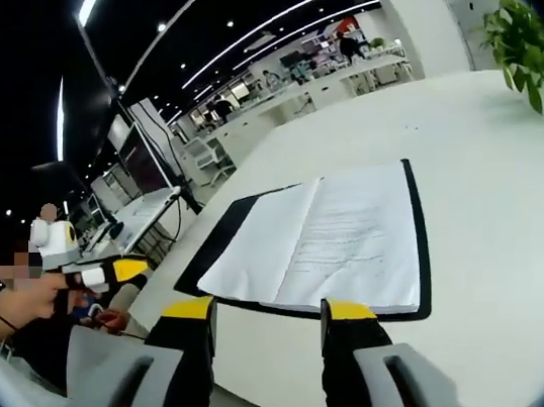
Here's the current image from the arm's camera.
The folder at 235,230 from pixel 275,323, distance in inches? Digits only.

11.2

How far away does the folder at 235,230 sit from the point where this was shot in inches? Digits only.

19.8

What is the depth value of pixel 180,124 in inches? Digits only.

202.2

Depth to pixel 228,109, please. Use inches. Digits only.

187.5

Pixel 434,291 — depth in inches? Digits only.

6.7

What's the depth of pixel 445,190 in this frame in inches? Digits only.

10.2

